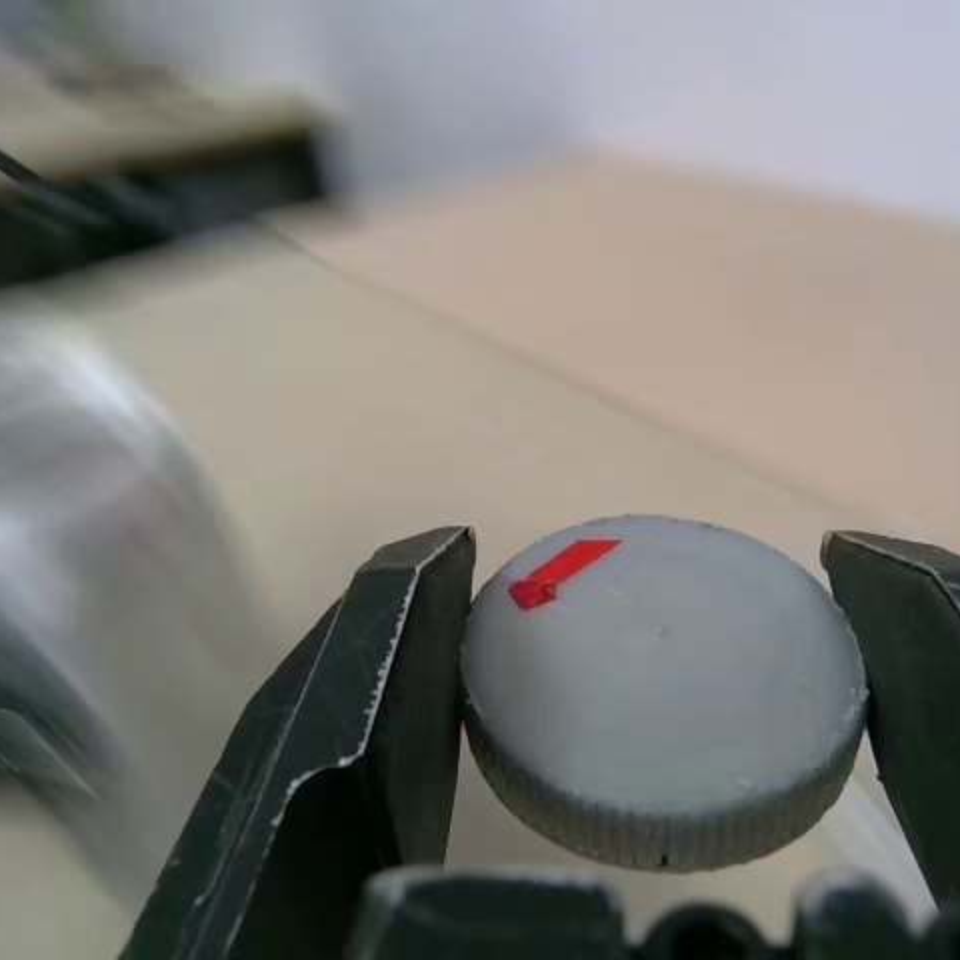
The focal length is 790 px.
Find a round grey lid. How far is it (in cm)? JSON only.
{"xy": [663, 691], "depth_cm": 8.2}
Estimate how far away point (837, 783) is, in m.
0.078
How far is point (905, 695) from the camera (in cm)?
8.0
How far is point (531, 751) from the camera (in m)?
0.078
